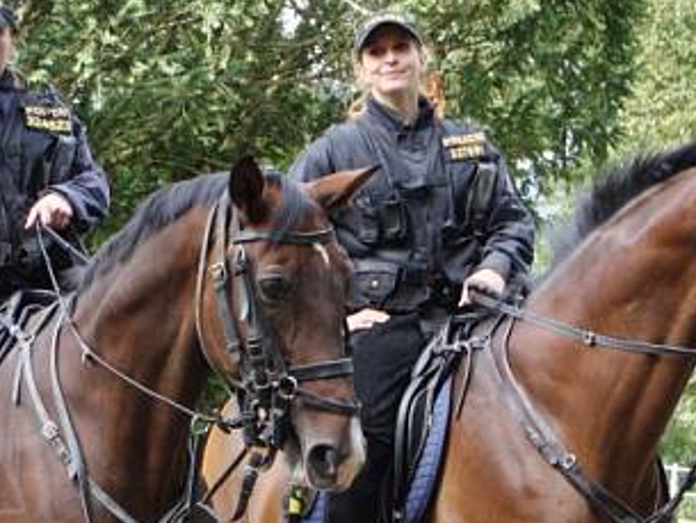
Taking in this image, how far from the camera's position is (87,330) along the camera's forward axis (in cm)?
1371

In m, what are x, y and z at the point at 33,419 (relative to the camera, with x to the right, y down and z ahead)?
(-0.96, 0.48, 13.92)

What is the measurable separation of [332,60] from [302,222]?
18.0m

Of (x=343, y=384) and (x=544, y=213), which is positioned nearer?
(x=343, y=384)

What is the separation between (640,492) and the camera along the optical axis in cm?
1424

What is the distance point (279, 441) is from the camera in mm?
12295

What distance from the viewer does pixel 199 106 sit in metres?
28.1

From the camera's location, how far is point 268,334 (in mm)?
12458

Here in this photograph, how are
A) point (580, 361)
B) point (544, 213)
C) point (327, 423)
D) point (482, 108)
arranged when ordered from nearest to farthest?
1. point (327, 423)
2. point (580, 361)
3. point (482, 108)
4. point (544, 213)

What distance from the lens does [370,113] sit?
16272mm

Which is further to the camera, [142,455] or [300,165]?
[300,165]

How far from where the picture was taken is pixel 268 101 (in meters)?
30.4

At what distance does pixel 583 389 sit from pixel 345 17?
15.7 meters

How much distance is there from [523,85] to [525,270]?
46.6 ft

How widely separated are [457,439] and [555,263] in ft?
2.24

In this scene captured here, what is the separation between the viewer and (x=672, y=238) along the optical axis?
14.3 m

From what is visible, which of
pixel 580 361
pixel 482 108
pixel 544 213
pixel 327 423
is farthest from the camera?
pixel 544 213

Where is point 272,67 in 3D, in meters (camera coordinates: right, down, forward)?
(-0.50, -1.28, 30.13)

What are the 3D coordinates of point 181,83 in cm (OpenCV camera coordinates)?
(-99, -105, 2704)

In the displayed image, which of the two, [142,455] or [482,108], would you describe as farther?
[482,108]

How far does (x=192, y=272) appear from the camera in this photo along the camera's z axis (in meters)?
13.3

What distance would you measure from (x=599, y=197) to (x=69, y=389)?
218 centimetres

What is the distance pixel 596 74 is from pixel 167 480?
1954 centimetres
